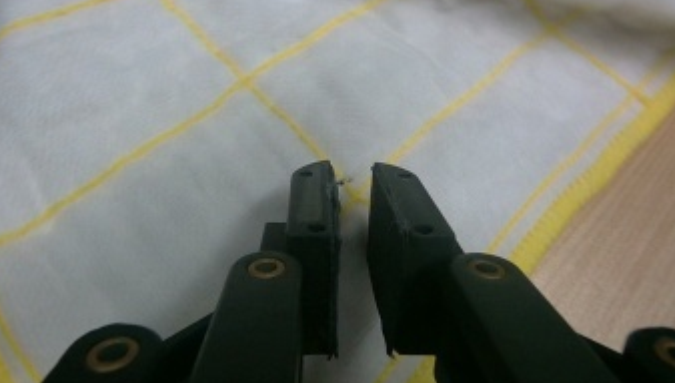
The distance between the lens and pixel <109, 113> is 142 mm.
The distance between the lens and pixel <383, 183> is 94 mm.
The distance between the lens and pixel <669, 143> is 170 mm.
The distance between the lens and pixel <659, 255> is 150 mm.
